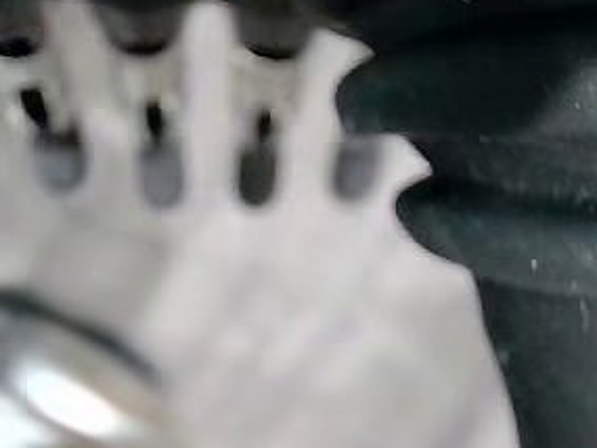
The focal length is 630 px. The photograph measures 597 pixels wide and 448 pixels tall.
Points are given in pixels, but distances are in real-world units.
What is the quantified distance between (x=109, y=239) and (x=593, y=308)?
19.47 inches

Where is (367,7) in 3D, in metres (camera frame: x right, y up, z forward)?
(0.007, 0.023, 0.075)

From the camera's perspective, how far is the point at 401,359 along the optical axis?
0.62m

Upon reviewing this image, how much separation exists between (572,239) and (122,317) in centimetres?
50.3

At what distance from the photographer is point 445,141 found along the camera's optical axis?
7.5 cm

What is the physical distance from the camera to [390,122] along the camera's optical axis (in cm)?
7.8

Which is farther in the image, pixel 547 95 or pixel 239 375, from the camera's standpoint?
pixel 239 375

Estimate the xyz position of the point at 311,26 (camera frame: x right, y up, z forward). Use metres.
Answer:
(0.002, 0.037, 0.133)

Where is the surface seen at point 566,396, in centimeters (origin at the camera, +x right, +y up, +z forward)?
(3.0, -2.0, 7.6)

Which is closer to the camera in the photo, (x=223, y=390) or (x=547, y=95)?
(x=547, y=95)

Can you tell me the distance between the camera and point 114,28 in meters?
0.12

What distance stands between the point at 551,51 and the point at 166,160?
0.15 meters

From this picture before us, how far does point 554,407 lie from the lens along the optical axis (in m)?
0.08

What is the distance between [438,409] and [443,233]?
0.60 meters

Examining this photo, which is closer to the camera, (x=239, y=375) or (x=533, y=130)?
(x=533, y=130)

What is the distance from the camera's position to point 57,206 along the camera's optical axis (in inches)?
20.16

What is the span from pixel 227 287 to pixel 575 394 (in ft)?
1.63

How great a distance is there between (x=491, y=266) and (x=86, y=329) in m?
0.50

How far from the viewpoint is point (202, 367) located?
1.824ft

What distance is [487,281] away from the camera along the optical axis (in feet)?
0.26

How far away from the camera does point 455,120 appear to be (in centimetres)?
7.0
